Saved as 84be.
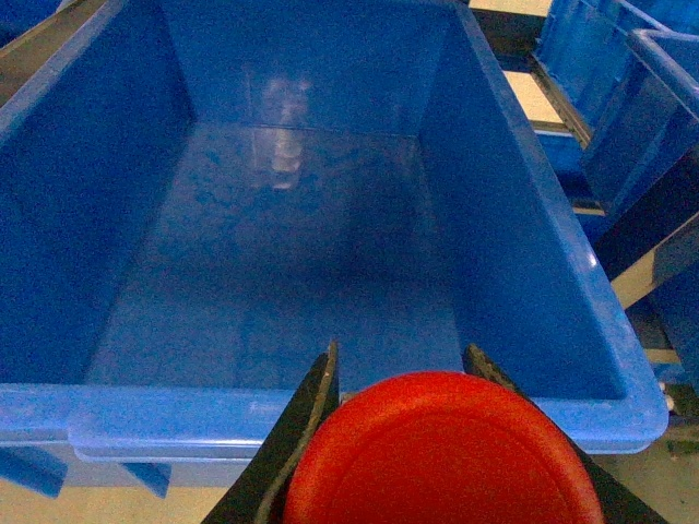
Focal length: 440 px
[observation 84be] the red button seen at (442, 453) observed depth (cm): 6.0
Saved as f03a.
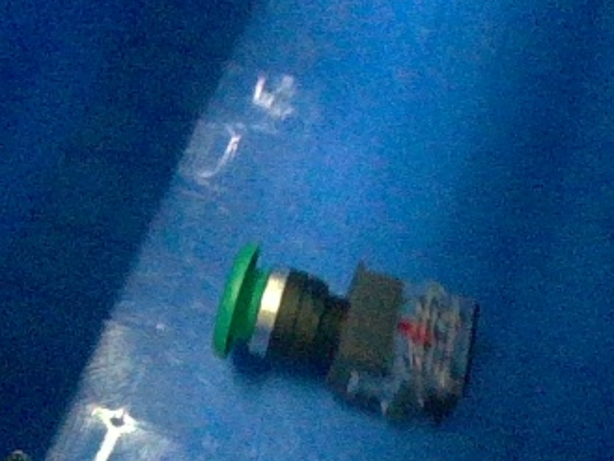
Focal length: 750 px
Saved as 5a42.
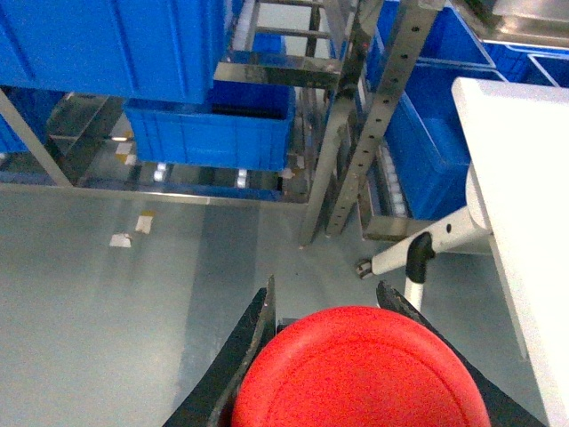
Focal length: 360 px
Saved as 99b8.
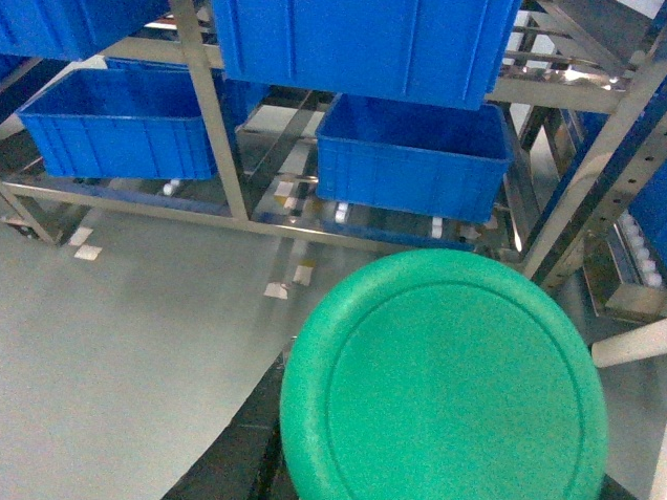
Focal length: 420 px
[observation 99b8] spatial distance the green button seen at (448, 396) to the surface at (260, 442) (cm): 3.0
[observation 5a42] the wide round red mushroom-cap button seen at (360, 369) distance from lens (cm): 6.2
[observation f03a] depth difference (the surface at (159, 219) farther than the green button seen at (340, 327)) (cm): 4.7
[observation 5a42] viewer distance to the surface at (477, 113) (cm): 50.7
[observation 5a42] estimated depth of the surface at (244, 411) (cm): 6.1
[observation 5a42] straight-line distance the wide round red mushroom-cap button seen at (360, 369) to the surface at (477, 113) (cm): 54.2
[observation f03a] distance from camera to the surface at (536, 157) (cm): 30.2
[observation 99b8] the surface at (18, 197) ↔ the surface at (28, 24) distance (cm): 74.4
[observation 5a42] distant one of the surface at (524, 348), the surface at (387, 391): surface at (524, 348)
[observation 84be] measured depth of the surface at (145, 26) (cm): 45.0
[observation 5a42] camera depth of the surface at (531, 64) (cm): 109.7
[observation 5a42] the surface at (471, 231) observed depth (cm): 58.6
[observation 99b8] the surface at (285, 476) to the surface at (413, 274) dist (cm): 4.3
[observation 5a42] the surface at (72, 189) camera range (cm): 93.5
